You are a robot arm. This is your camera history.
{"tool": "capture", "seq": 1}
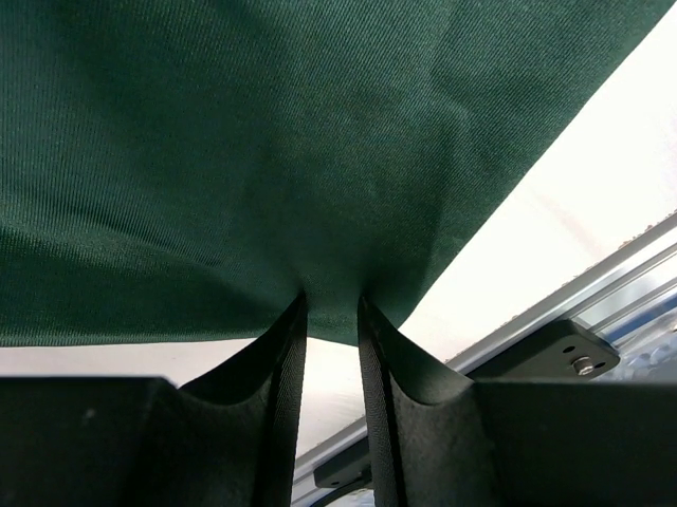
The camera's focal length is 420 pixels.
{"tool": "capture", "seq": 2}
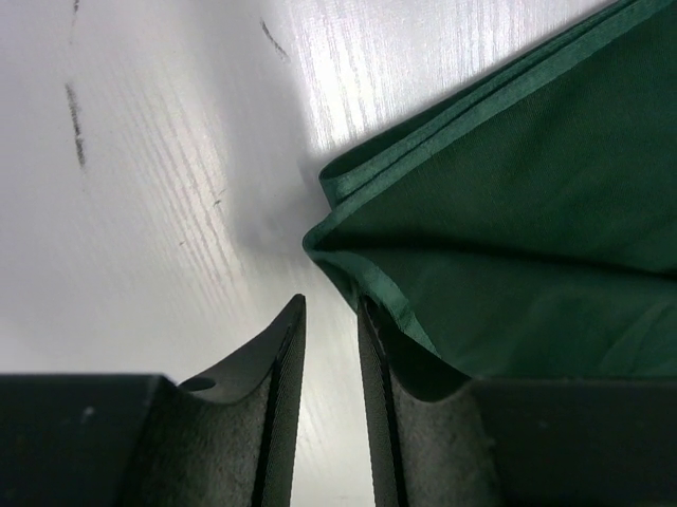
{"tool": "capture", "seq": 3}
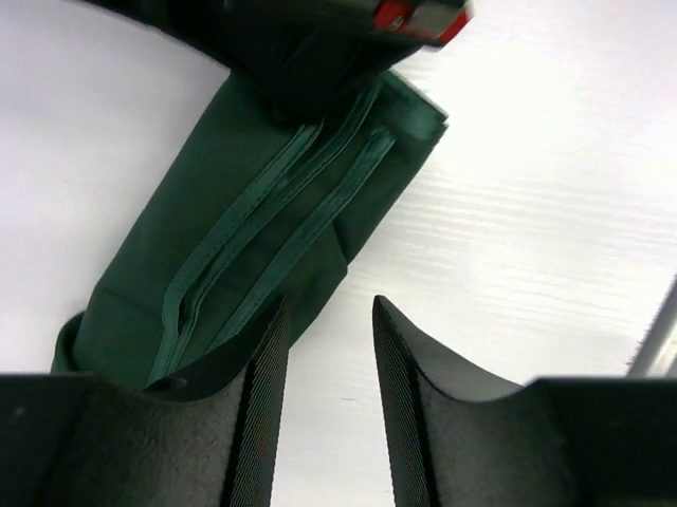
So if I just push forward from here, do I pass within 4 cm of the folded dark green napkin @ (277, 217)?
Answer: yes
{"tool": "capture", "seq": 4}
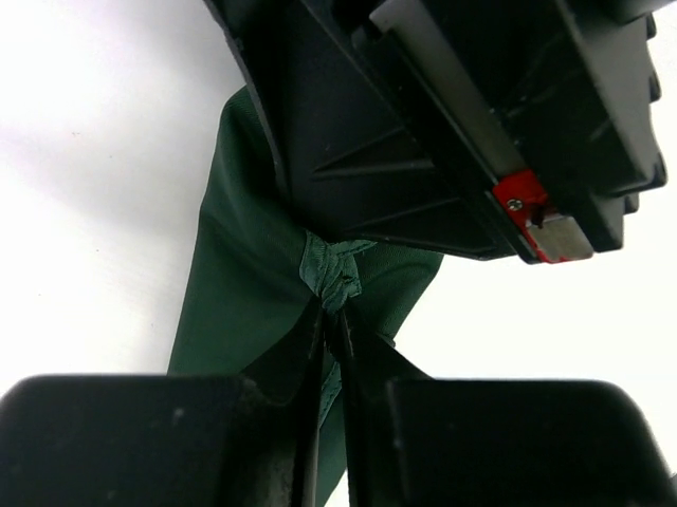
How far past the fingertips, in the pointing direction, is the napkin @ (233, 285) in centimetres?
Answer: 0.8 cm
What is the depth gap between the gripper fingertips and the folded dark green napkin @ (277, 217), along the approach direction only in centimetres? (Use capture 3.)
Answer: 4.4 cm
